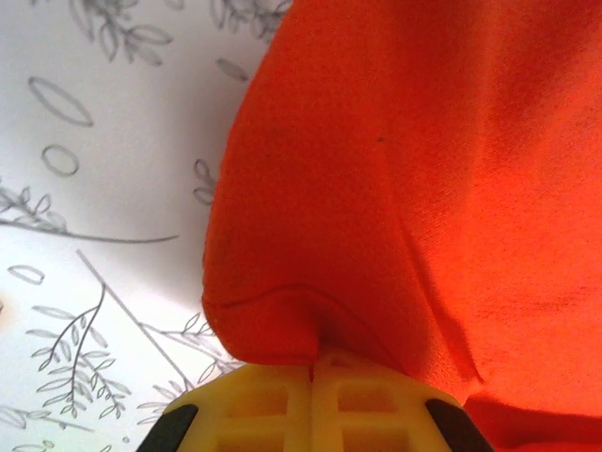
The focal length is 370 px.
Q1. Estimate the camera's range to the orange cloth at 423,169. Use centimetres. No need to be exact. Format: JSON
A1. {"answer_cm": 8}

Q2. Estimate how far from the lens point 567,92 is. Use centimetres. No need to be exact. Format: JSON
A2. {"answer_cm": 7}

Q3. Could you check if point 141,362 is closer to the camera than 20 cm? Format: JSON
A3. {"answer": true}

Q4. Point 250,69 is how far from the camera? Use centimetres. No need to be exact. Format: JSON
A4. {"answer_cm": 7}

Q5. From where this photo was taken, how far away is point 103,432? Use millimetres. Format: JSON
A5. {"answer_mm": 114}

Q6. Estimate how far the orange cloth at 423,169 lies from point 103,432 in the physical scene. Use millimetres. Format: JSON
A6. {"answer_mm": 122}

